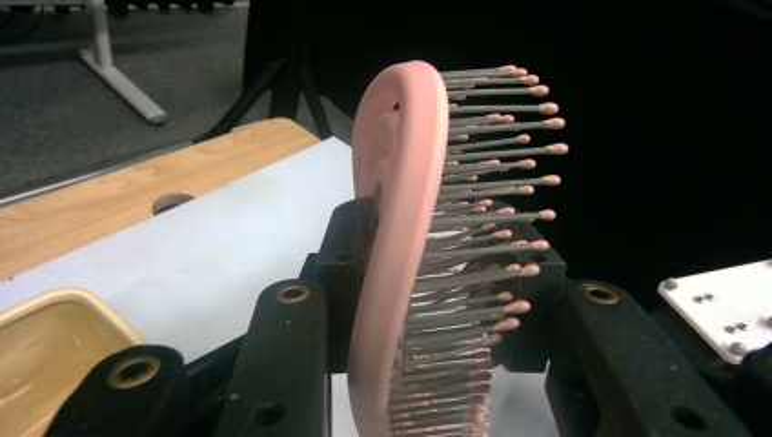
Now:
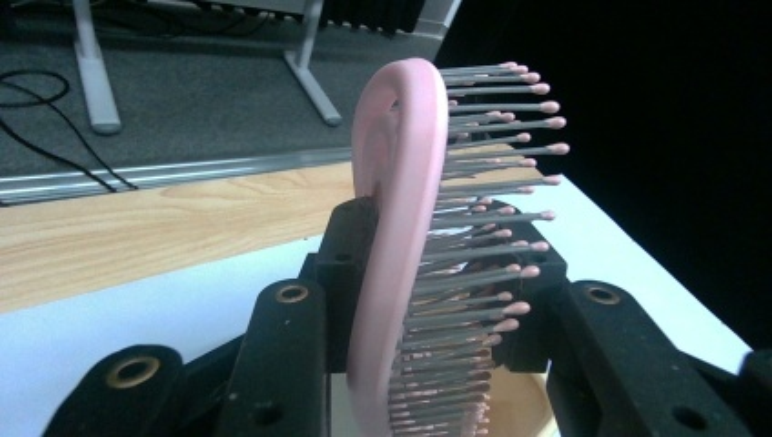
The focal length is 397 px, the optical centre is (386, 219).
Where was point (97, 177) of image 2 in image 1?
out of view
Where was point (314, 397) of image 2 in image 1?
on the gripper
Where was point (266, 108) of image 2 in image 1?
[71, 121]
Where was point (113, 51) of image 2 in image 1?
out of view
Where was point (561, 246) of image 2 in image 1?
[322, 206]
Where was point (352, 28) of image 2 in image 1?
[161, 9]
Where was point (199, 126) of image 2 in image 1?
out of view
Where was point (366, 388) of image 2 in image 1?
moved
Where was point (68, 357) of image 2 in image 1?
out of view
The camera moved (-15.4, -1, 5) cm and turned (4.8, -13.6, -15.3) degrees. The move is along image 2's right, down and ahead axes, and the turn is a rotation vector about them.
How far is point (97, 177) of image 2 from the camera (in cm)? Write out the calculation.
Same point in image 1: out of view, so can't triangulate
Depth ≈ 101.1 cm
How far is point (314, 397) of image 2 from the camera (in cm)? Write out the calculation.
Same point in image 1: it moves with the camera, so can't triangulate
Depth ≈ 5.1 cm
